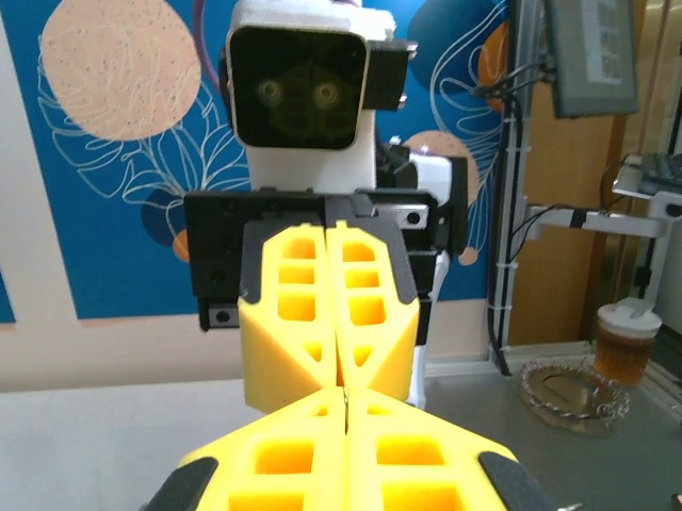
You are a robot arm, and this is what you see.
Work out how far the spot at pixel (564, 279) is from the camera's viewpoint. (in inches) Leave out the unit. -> 40.5
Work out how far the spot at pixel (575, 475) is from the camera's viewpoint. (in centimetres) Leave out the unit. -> 55.6
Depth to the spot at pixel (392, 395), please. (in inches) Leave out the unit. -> 4.4
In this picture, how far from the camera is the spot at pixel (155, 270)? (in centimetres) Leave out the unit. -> 75.3
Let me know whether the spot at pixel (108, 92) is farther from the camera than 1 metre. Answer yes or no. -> no
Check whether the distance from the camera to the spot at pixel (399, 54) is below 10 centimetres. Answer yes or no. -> no
